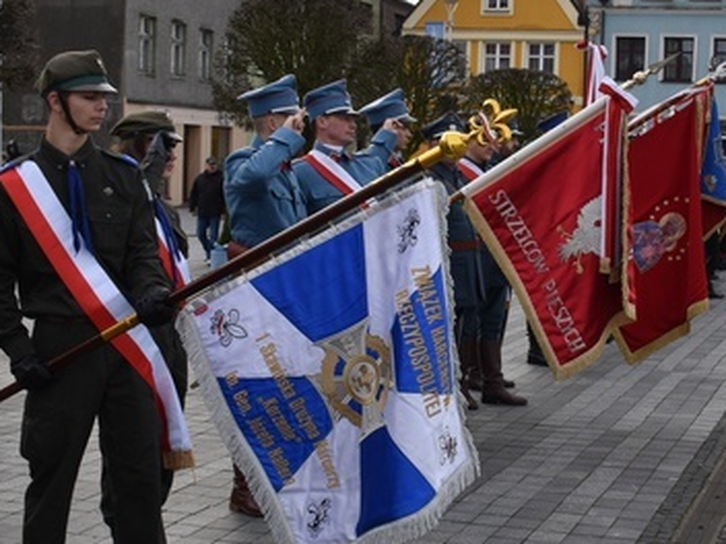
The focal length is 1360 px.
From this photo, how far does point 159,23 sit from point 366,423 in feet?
133

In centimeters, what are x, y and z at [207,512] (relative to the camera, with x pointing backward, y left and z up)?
(-711, 79, -123)

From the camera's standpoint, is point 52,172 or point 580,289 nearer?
point 52,172

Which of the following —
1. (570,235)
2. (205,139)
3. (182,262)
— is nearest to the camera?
(182,262)

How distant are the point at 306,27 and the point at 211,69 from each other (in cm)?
1585

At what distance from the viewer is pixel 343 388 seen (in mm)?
4931

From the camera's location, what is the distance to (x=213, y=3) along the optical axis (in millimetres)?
47096

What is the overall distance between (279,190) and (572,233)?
1.84 metres

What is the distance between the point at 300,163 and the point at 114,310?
2.82 m

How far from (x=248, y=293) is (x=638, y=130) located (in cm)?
418

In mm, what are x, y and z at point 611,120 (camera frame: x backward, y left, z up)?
(-7976, -1471, 901)

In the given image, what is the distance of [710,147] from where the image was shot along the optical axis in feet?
36.8

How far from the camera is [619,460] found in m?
8.23

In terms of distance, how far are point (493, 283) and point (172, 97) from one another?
118 feet

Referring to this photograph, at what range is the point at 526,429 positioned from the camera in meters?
9.23

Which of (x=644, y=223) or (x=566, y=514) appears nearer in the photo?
(x=566, y=514)

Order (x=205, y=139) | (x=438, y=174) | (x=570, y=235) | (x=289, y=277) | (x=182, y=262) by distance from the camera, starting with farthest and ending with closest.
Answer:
(x=205, y=139), (x=438, y=174), (x=570, y=235), (x=182, y=262), (x=289, y=277)

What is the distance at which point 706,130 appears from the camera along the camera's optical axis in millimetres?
10765

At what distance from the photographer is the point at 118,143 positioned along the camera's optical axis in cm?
678

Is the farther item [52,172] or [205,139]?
[205,139]

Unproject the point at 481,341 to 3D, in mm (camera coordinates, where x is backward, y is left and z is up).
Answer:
(-10142, -886, -517)

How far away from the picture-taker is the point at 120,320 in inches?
198

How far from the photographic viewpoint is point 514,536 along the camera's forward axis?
21.6ft
